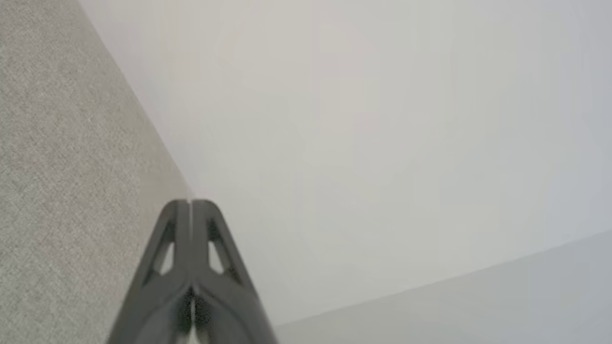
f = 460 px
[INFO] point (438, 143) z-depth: 68.6 centimeters.
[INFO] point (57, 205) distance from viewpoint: 24.6 centimeters.
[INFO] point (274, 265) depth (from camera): 81.6 centimeters.
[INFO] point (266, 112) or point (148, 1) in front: Point (148, 1).
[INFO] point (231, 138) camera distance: 67.1 centimeters.
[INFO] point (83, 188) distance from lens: 27.8 centimeters.
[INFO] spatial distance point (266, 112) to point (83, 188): 39.7 centimeters.
